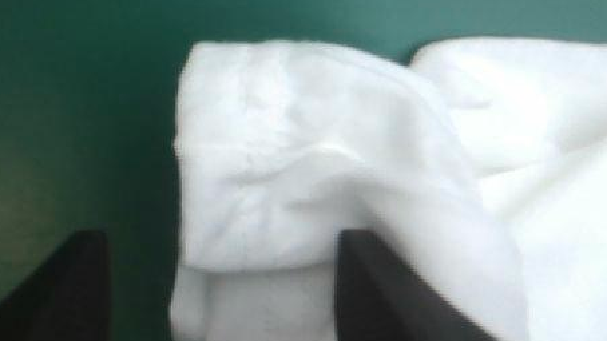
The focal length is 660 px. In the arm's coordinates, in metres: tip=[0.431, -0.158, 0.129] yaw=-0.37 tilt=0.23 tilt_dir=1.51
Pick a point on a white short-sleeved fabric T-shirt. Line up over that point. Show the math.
White short-sleeved fabric T-shirt: pixel (306, 203)
Going straight down, the gripper lands at: (231, 264)
Offset right in the image ≈ 0.014 m
Offset up in the image ≈ 0.012 m
Image right, in the arm's axes = (cos(yaw), sin(yaw)) = (cos(-0.37), sin(-0.37)) = (0.932, -0.362)
Image up, in the arm's axes = (-sin(yaw), cos(yaw)) = (0.362, 0.932)
Move = offset right × image right + offset up × image up = 0.014 × (0.932, -0.362) + 0.012 × (0.362, 0.932) = (0.017, 0.006) m
New position = tip + move = (0.431, -0.158) + (0.017, 0.006) = (0.448, -0.152) m
Distance to move = √(0.017² + 0.006²) = 0.018 m
Already lined up (within 0.02 m)? 0.018 < 0.02, so yes
